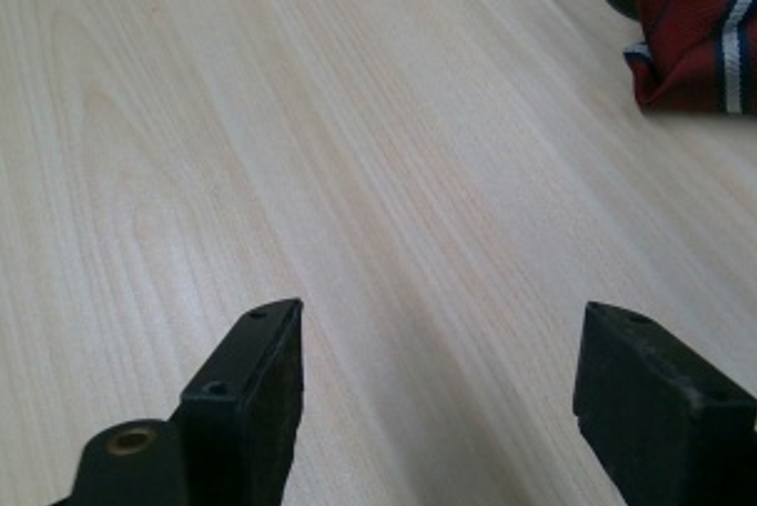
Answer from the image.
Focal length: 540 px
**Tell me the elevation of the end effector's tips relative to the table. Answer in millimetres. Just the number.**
33

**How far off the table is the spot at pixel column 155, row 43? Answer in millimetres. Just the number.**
0

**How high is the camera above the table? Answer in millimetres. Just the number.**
143

